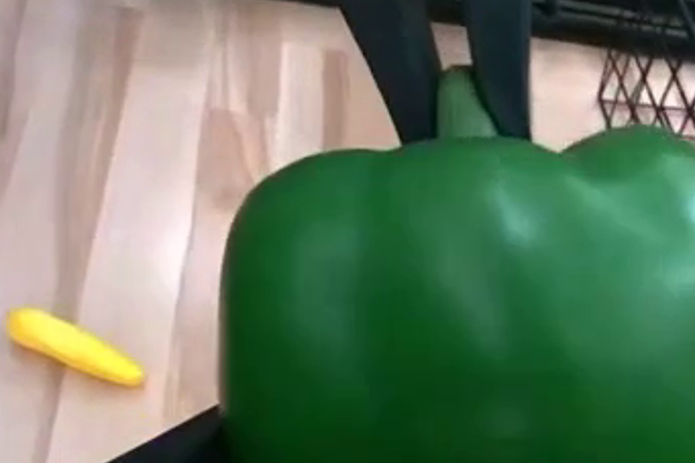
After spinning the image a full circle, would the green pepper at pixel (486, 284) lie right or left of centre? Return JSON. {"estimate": "right"}
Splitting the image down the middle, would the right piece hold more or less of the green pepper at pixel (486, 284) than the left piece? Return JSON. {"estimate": "more"}
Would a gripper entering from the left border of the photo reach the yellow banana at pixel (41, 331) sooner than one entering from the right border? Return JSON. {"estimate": "yes"}
